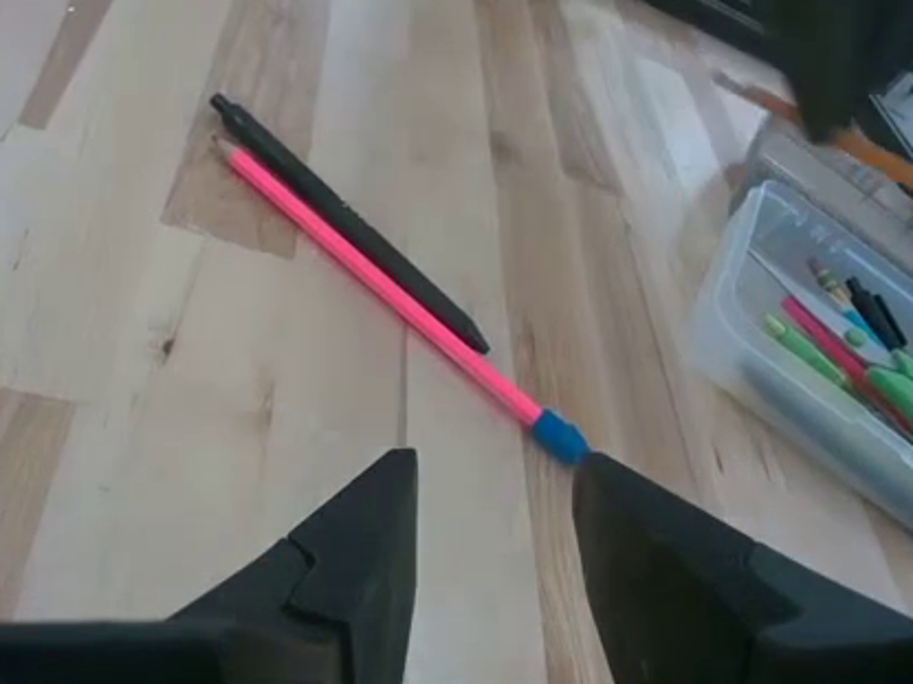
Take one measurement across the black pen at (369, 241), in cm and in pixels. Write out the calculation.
Real span ~ 14.5 cm
Opposite edges: (211, 98), (488, 350)
Apparent span = sqrt((488 - 211)**2 + (350 - 98)**2) = 374 px
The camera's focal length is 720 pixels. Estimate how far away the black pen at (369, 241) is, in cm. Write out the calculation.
Distance = focal length * real span / apparent span = 720 * 14.5 / 374 = 27.9 cm
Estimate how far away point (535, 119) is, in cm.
38.9
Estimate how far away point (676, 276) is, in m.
0.358
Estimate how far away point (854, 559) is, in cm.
29.0
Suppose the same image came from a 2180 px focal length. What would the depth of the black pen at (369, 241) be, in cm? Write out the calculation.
Distance = focal length * real span / apparent span = 2180 * 14.5 / 374 = 84.5 cm
